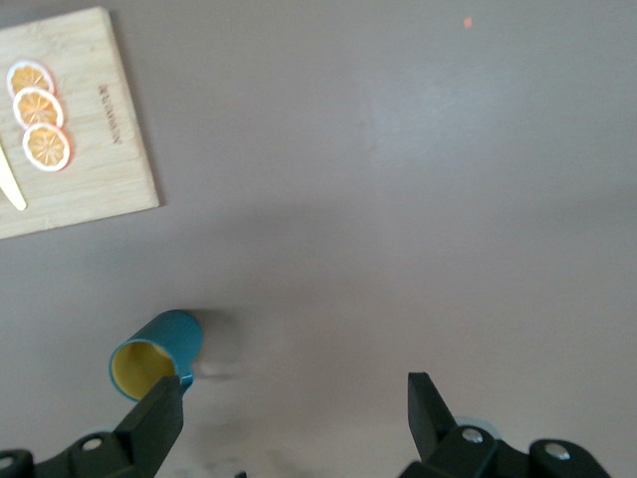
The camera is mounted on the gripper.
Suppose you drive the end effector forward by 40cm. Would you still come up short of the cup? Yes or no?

no

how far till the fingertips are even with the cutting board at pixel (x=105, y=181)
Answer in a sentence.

The approach depth from the fingertips to the cutting board is about 33.7cm.

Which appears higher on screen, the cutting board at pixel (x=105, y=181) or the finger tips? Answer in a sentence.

The cutting board at pixel (x=105, y=181) is higher in the photo.

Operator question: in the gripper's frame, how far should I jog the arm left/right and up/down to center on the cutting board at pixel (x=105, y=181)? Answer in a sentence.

In gripper coordinates, pointing the fingers straight at the cutting board at pixel (x=105, y=181) calls for a shift of 25.9cm left and 9.6cm up.

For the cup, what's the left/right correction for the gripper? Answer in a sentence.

The left/right gap between the gripper fingers and the cup measures 16.2cm left.

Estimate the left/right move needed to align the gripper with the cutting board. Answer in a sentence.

Relative to the jaws, the side-to-side position of the cutting board is 25.9cm left.

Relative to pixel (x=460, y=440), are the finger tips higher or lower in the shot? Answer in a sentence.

In the shot, the finger tips appear higher than pixel (x=460, y=440).

